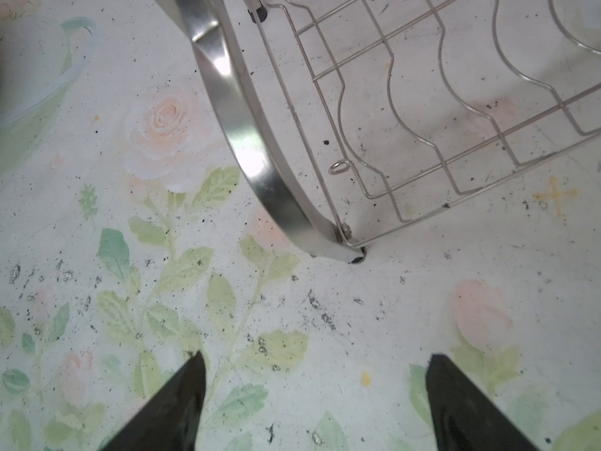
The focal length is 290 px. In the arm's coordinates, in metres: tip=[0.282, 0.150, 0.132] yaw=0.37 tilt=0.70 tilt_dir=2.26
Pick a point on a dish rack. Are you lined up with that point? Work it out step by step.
Dish rack: pixel (483, 44)
Going straight down, the gripper lands at: (357, 311)
Offset right in the image ≈ 0.103 m
Offset up in the image ≈ 0.184 m
Image right, in the arm's axes = (cos(yaw), sin(yaw)) = (cos(0.37), sin(0.37)) = (0.932, 0.362)
Image up, in the arm's axes = (-sin(yaw), cos(yaw)) = (-0.362, 0.932)
Move = offset right × image right + offset up × image up = 0.103 × (0.932, 0.362) + 0.184 × (-0.362, 0.932) = (0.029, 0.209) m
Goal = tip + move = (0.282, 0.150) + (0.029, 0.209) = (0.311, 0.359) m
Length of the move = √(0.029² + 0.209²) = 0.211 m
Lined up (within 0.02 m)? 0.211 ≥ 0.02, so no
